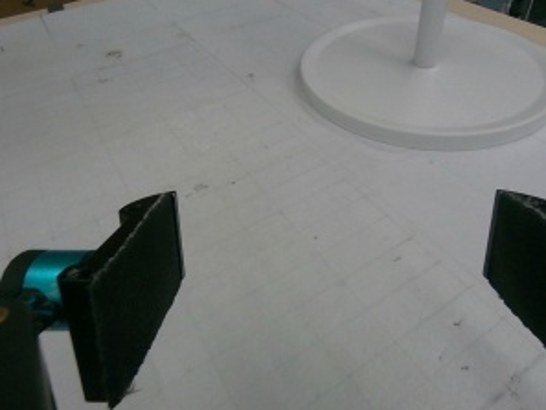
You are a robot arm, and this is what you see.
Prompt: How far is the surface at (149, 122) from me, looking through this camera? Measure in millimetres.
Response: 315 millimetres

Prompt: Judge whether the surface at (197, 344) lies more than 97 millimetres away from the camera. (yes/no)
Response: Yes

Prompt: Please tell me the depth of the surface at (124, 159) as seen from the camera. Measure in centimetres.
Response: 28.3 centimetres

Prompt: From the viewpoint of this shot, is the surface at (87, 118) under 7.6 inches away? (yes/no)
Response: No

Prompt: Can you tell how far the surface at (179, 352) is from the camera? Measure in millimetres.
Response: 180 millimetres

